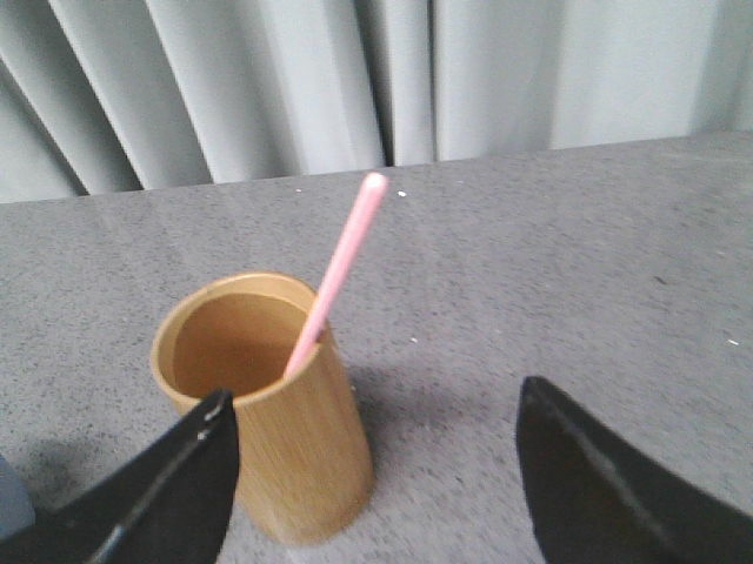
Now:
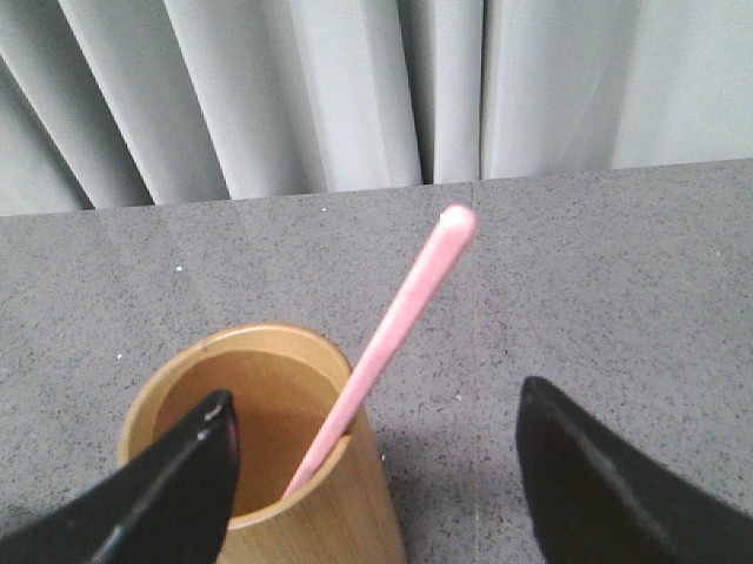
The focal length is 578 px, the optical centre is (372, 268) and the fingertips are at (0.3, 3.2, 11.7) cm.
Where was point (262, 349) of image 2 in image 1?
[253, 292]
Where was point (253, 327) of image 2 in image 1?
[245, 275]
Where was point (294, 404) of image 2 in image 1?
[280, 337]
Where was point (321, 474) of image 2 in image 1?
[302, 368]
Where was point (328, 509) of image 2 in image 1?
[308, 397]
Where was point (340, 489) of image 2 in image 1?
[315, 381]
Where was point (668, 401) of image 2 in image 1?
[580, 336]
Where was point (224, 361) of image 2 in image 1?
[223, 302]
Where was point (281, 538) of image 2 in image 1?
[275, 415]
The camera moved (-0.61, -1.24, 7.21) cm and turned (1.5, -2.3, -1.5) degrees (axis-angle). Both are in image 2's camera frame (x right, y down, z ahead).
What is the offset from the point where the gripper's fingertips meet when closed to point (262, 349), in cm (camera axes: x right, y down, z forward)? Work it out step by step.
In image 1: (253, 292)
Lens distortion: small
With the camera's turn undone = (253, 292) rotated by (-1.5, 2.3, 1.5) degrees = (276, 304)
Shift in y = 304 - 349 = -45 px
Pixels from centre = 304 - 268 = 36 px
Depth = (focal length * move down - pixels from centre * move ahead) / shift = (578 * (-1.24) - 36 * 7.21) / (-45) = (-716.72 - 259.56) / (-45) = -976.28 / (-45) = 21.7 cm
Right of the camera = (x - centre x) * depth / focal length = (262 - 372) * 21.7 / 578 = -4.1 cm
Down from the camera = (y - centre y) * depth / focal length = (349 - 268) * 21.7 / 578 = 3.0 cm
From the fingertips = (right, down, depth) - fingertips = (-4.1, 3.0, 21.7) - (0.3, 3.2, 11.7) = (-4.4, -0.2, 10.0) cm
Between the fingers? no
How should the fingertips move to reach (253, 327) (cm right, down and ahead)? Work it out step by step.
In image 1: (245, 275)
Lens distortion: small
With the camera's turn undone = (245, 275) rotated by (-1.5, 2.3, 1.5) degrees = (269, 287)
Shift in y = 287 - 327 = -40 px
Pixels from centre = 287 - 268 = 19 px
Depth = (focal length * move down - pixels from centre * move ahead) / shift = (578 * (-1.24) - 19 * 7.21) / (-40) = (-716.72 - 136.99) / (-40) = -853.71 / (-40) = 21.3 cm
Right of the camera = (x - centre x) * depth / focal length = (253 - 372) * 21.3 / 578 = -4.4 cm
Down from the camera = (y - centre y) * depth / focal length = (327 - 268) * 21.3 / 578 = 2.2 cm
From the fingertips = (right, down, depth) - fingertips = (-4.4, 2.2, 21.3) - (0.3, 3.2, 11.7) = (-4.7, -1.0, 9.6) cm
Between the fingers? no
